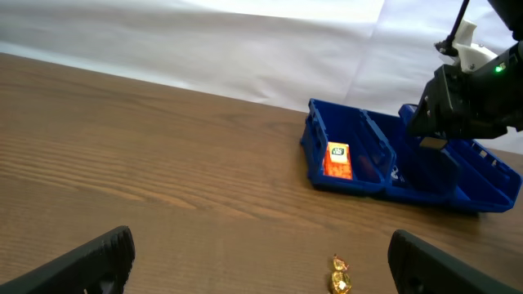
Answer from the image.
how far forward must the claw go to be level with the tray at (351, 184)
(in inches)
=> 9.8 inches.
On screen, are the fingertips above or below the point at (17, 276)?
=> Above.
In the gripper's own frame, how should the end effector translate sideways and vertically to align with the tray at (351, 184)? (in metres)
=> Right 0.119 metres, down 0.138 metres.
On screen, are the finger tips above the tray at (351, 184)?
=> No.
